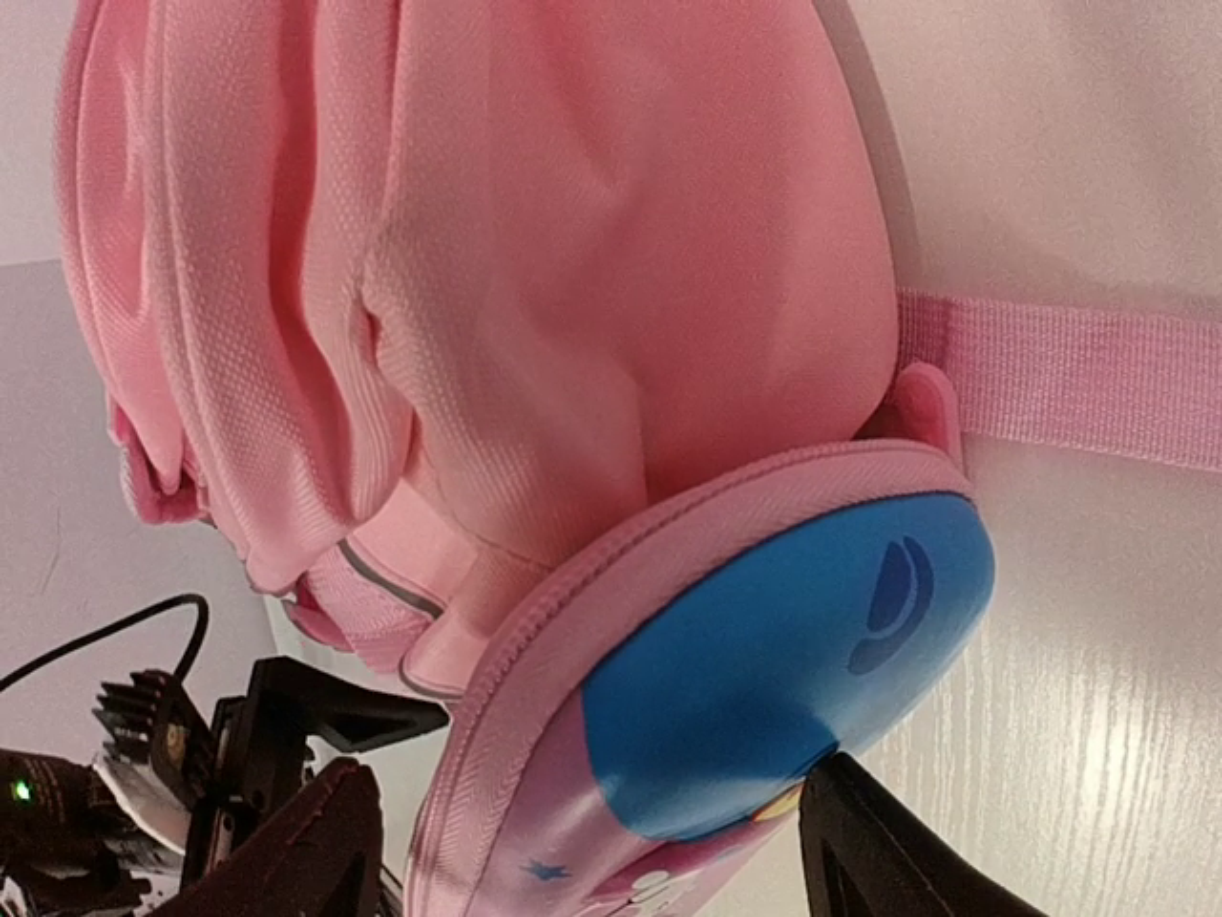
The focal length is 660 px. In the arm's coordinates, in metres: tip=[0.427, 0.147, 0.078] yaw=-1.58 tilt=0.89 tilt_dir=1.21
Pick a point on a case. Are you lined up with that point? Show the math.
Case: at (764, 669)
Where the gripper would land if it went straight down: (611, 789)
Gap right in the image ≈ 0.017 m
Gap up in the image ≈ 0.024 m
Image right, in the arm's axes = (cos(yaw), sin(yaw)) = (cos(-1.58), sin(-1.58)) = (-0.009, -1.000)
Image up, in the arm's axes = (-sin(yaw), cos(yaw)) = (1.000, -0.009)
Move = gap right * image right + gap up * image up = 0.017 * (-0.009, -1.000) + 0.024 * (1.000, -0.009) = (0.024, -0.017) m
Goal = tip + move = (0.427, 0.147) + (0.024, -0.017) = (0.451, 0.130) m
Distance to move = sqrt(0.024^2 + (-0.017)^2) = 0.029 m
Lined up (within 0.02 m)? 0.029 >= 0.02, so no
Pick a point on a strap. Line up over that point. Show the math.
Strap: at (1091, 383)
Where the gripper would land if it went straight down: (611, 789)
Gap right in the image ≈ 0.045 m
Gap up in the image ≈ 0.062 m
Image right, in the arm's axes = (cos(yaw), sin(yaw)) = (cos(-1.58), sin(-1.58)) = (-0.009, -1.000)
Image up, in the arm's axes = (-sin(yaw), cos(yaw)) = (1.000, -0.009)
Move = gap right * image right + gap up * image up = 0.045 * (-0.009, -1.000) + 0.062 * (1.000, -0.009) = (0.062, -0.046) m
Goal = tip + move = (0.427, 0.147) + (0.062, -0.046) = (0.489, 0.101) m
Distance to move = sqrt(0.062^2 + (-0.046)^2) = 0.077 m
Lined up to begin with (within 0.02 m)? 0.077 >= 0.02, so no
